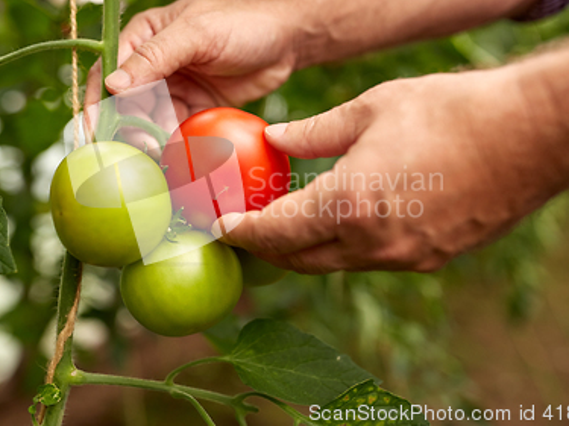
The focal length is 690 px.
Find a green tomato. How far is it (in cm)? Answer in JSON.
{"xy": [110, 203], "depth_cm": 37.1}
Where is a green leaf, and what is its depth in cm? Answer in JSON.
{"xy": [292, 364], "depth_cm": 42.7}
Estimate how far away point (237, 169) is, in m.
0.43
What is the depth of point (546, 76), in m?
0.37
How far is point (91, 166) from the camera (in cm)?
37.4
